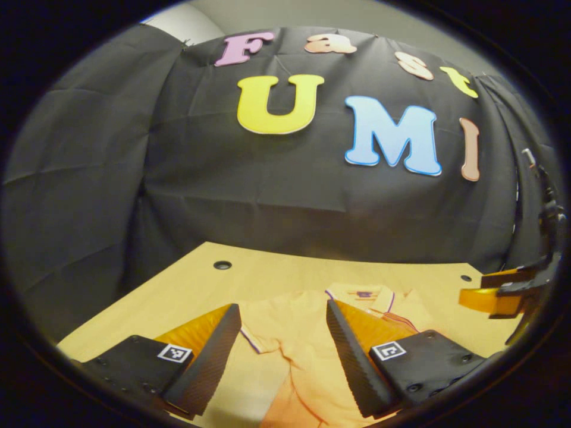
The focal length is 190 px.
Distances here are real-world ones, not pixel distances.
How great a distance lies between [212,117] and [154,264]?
926mm

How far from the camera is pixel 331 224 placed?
25.95 inches

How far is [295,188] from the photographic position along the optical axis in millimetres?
670

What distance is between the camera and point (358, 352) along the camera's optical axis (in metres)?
0.064

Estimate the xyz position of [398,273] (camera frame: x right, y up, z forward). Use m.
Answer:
(0.385, -0.224, 0.534)

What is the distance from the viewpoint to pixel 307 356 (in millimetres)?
235

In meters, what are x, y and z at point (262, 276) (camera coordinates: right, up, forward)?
(-0.065, -0.203, 0.512)

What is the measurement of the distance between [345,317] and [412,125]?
2.518ft

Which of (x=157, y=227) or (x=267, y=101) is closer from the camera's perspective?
(x=267, y=101)

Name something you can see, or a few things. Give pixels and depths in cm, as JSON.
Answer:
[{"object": "spread sleeve", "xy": [265, 327], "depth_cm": 31.5}]

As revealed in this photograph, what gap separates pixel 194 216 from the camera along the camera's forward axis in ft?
2.529

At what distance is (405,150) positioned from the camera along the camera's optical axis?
1.854ft

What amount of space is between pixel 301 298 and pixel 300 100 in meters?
0.757

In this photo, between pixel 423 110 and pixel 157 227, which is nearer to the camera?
pixel 423 110

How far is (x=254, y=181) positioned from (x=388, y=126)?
22.19 inches

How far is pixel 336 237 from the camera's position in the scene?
66.3 cm

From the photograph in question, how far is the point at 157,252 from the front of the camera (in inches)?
33.36

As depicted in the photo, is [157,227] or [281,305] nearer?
[281,305]
